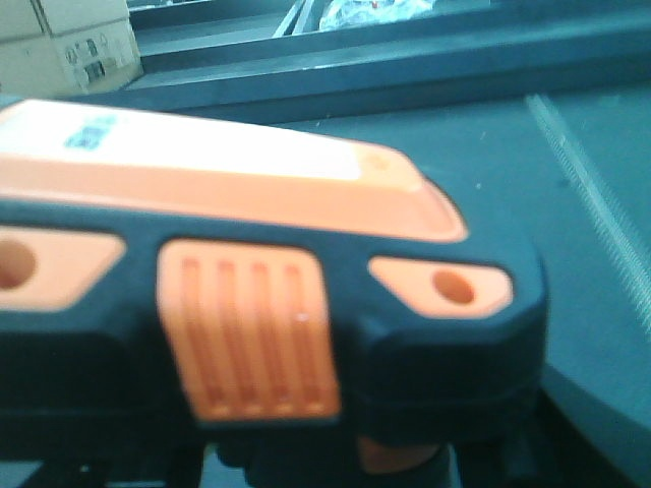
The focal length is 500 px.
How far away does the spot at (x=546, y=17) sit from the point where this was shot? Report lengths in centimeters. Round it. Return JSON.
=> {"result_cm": 87}
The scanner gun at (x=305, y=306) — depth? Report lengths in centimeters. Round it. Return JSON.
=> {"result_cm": 6}
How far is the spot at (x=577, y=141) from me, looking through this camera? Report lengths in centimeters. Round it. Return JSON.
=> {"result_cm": 59}
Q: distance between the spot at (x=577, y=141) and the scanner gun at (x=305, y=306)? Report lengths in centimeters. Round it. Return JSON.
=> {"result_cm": 62}
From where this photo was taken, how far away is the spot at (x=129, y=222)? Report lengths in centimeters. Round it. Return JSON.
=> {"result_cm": 6}
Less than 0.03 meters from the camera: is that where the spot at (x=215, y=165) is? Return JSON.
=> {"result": false}
